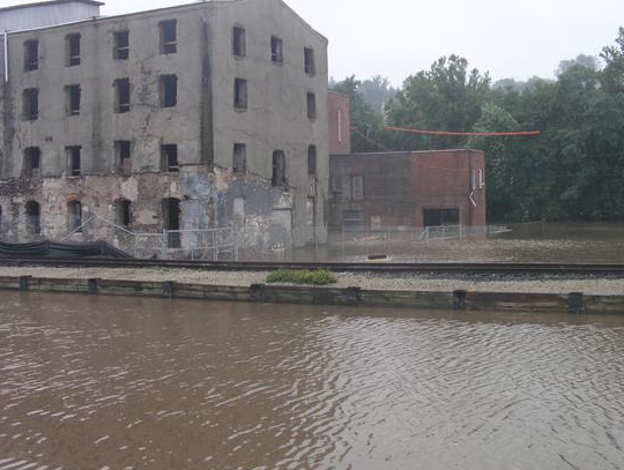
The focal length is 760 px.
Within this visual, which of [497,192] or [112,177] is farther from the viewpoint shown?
[497,192]

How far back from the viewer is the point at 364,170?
48391mm

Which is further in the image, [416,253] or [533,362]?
[416,253]

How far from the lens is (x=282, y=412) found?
9.42m

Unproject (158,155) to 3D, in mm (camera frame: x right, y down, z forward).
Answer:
(-6533, -3403, 32518)

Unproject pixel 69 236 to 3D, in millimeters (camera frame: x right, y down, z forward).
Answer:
(-11005, 52, 34694)

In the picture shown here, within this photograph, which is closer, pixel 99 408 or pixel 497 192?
pixel 99 408

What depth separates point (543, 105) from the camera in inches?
2504

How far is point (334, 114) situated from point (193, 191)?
22543 mm

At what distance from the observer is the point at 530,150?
61.8 meters

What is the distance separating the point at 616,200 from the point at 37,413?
5637cm

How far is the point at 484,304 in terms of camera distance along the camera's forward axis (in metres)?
16.8

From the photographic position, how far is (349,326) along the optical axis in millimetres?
15501

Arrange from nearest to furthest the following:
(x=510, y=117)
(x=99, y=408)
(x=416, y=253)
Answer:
(x=99, y=408)
(x=416, y=253)
(x=510, y=117)

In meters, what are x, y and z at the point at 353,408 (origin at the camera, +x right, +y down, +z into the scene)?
(0.52, 2.18, 9.59)

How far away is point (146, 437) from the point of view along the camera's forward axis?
852 centimetres

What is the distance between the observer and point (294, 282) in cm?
2001

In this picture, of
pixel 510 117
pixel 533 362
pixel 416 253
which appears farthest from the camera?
pixel 510 117

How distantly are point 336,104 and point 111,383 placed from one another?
142 ft

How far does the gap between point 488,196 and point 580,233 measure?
1627 centimetres

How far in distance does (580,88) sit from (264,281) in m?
49.5

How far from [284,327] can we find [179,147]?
18.0 metres

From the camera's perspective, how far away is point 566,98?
62.0m
